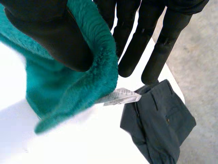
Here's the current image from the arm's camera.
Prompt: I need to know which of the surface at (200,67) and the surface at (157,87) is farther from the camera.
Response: The surface at (200,67)

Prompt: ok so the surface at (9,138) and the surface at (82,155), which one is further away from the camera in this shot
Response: The surface at (82,155)

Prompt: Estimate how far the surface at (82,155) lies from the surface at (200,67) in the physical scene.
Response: 59.2 cm

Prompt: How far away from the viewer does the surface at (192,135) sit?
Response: 71.4 cm

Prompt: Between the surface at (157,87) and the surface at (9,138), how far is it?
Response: 34.9 cm

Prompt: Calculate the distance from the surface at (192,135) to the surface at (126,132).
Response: 56.9 cm

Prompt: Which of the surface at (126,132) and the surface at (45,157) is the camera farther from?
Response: The surface at (126,132)

